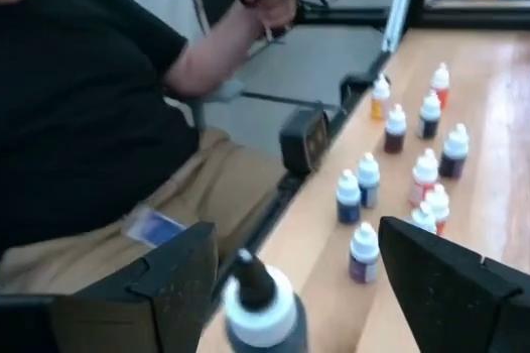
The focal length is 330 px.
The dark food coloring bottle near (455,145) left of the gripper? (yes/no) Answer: no
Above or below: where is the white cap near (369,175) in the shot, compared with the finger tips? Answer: above
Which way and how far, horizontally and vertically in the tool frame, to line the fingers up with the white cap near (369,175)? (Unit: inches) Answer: 2.7 to the right / 1.4 down
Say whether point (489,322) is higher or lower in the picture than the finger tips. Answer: lower
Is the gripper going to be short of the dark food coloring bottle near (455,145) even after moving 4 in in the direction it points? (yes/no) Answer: yes
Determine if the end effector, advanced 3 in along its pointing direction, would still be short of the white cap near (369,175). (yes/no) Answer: yes
